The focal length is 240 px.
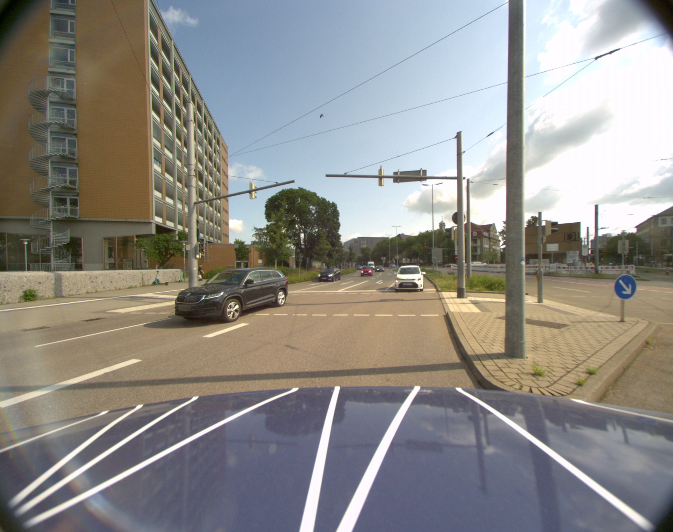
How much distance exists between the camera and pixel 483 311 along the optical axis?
779 cm

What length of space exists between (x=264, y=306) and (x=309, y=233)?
170ft

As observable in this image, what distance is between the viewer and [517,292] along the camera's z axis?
37.7 feet

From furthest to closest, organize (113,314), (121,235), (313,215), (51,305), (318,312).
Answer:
(313,215) → (121,235) → (51,305) → (113,314) → (318,312)

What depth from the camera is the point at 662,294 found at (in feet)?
37.6

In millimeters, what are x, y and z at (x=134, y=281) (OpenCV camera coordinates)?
(-15663, 997, 18179)

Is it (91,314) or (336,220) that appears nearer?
(91,314)

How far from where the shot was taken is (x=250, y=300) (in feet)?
26.3

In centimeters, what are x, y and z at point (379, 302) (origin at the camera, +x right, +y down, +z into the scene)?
(178, 144, 1000)

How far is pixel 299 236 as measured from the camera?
4914cm

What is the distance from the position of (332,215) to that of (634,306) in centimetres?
4593

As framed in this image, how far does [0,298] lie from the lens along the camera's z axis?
34.8 feet

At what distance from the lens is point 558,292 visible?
12789 mm

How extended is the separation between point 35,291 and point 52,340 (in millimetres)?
9469

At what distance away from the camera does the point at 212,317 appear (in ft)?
21.7

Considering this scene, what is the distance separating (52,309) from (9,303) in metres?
2.88

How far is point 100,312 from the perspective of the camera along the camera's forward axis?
10.0m

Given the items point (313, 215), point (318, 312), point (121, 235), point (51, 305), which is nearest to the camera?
point (318, 312)

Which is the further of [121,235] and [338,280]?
[121,235]

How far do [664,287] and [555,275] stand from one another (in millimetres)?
9712

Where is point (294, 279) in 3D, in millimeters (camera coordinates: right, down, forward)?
(-4230, 1043, 23102)

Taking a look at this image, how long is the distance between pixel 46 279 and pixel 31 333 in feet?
26.2

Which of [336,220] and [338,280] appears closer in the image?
[338,280]
